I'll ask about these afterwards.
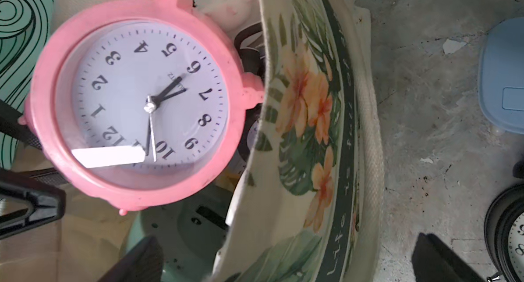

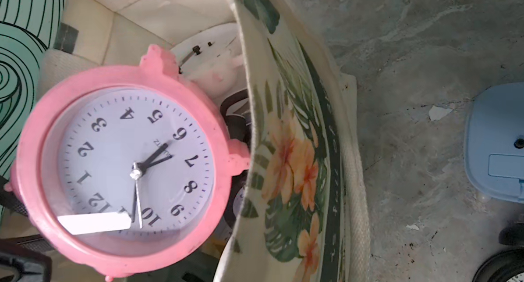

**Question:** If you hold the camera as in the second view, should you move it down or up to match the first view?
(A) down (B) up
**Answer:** (A) down

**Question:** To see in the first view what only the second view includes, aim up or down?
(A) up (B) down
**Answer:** (A) up

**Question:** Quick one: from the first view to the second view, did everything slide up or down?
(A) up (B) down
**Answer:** (B) down

